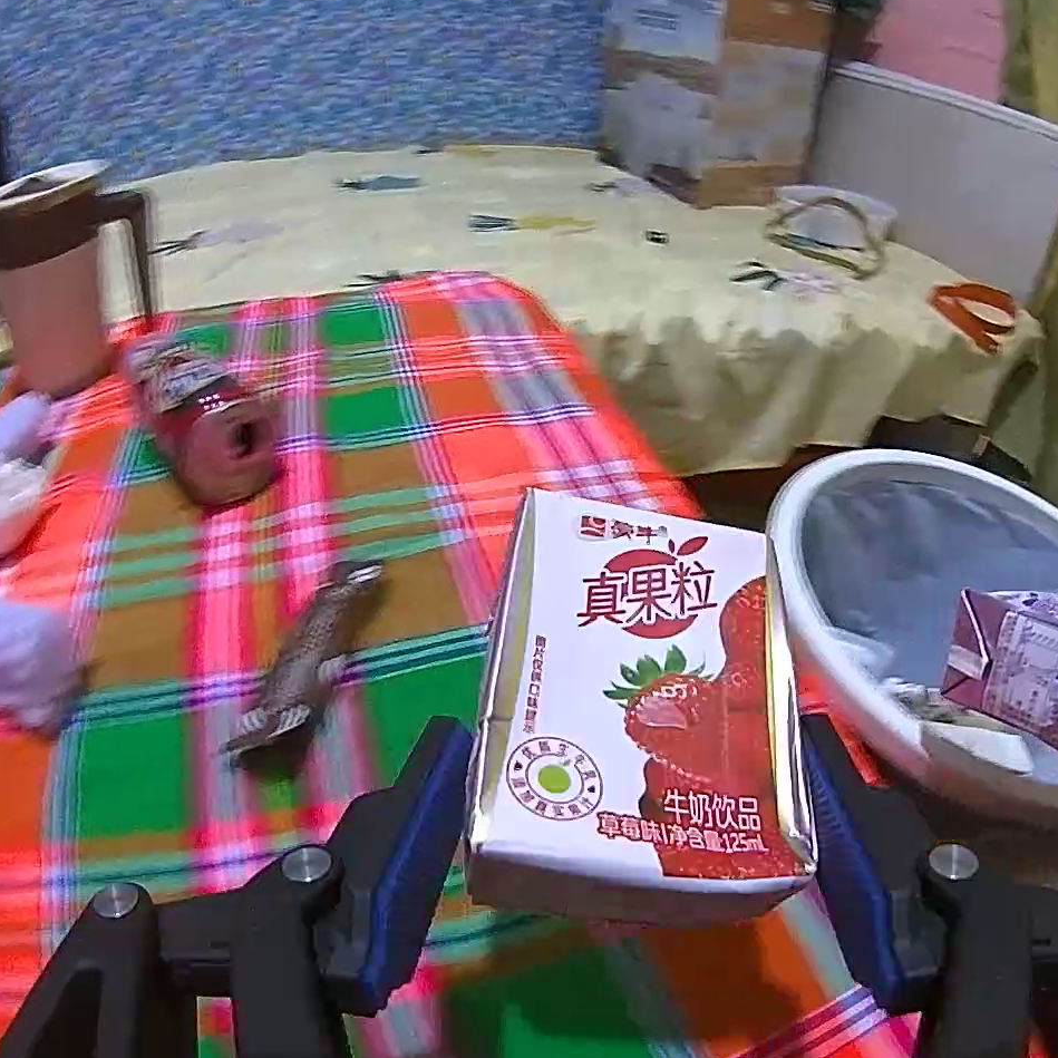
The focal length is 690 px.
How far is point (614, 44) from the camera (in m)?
1.187
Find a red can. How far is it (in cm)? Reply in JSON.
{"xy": [210, 421], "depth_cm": 24.1}
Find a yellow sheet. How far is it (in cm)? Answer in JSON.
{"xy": [696, 306], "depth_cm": 72.1}
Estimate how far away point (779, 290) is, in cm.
78.9
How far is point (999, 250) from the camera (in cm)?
101.4
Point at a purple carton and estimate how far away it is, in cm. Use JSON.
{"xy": [1054, 673], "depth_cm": 16.1}
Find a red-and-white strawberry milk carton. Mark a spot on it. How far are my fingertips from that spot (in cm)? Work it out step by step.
Where the fingertips would meet: pixel (631, 732), depth ≈ 13.1 cm
Red-and-white strawberry milk carton: pixel (646, 707), depth ≈ 10.4 cm
Ahead = object depth - fingertip depth = 10.4 - 13.1 = -2.7 cm
Right of the fingertips ≈ 0.2 cm
Down from the fingertips ≈ -1.1 cm
Distance = √(ahead² + right² + down²) = √((-2.7)² + 0.2² + (-1.1)²) = 2.9 cm
